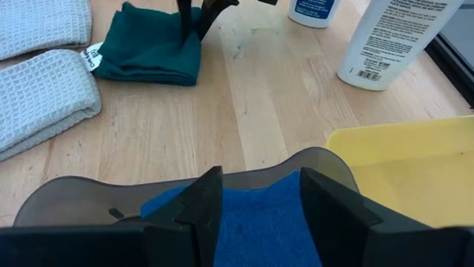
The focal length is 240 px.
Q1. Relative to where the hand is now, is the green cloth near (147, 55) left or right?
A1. Left, no doubt.

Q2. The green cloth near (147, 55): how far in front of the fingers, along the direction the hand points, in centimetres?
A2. The green cloth near (147, 55) is 19.9 cm ahead.

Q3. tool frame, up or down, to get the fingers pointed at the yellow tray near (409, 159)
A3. Shift down.

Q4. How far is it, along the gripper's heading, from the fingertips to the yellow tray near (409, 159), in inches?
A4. Approx. 5.3 in.

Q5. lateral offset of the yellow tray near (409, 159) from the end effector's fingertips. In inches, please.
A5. Maybe 6.8 in to the right.

